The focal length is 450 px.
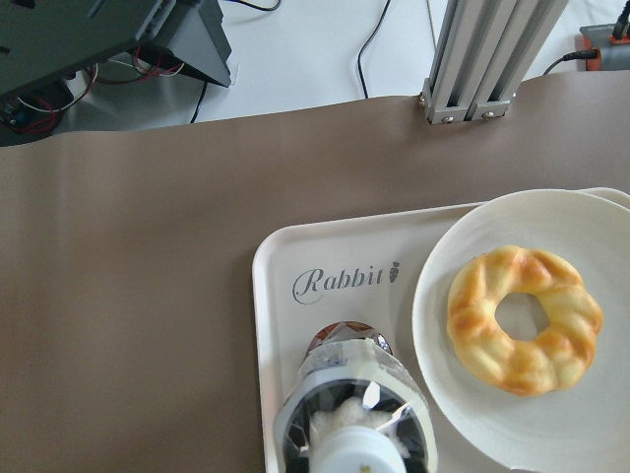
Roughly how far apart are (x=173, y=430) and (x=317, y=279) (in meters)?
0.160

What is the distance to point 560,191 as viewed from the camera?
33.8 centimetres

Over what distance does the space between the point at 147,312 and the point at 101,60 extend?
0.233m

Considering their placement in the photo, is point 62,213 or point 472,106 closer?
point 472,106

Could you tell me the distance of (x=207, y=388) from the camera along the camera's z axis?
0.354 metres

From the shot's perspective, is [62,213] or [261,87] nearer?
[62,213]

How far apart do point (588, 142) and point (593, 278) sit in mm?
112

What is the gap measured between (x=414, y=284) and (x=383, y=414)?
8.07 inches

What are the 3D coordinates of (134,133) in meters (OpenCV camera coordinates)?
(-0.163, -0.091, 0.408)

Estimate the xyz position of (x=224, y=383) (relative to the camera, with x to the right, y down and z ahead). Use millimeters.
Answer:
(-71, 116, 354)

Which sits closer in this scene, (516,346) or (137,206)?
(516,346)

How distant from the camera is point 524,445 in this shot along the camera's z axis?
319 mm

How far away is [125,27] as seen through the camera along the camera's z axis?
40.7 cm

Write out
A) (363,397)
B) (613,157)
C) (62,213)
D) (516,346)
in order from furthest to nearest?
(62,213) > (613,157) > (516,346) > (363,397)

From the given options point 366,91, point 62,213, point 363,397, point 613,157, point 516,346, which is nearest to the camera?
point 363,397

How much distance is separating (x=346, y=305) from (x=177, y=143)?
0.677 feet

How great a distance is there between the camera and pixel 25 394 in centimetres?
36.7

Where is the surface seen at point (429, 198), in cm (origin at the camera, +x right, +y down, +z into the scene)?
(9.3, -3.0, 37.4)

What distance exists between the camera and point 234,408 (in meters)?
0.349

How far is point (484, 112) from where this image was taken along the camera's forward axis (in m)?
0.376

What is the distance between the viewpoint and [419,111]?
15.40 inches

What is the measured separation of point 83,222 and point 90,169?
48 millimetres

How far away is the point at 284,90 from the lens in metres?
0.531
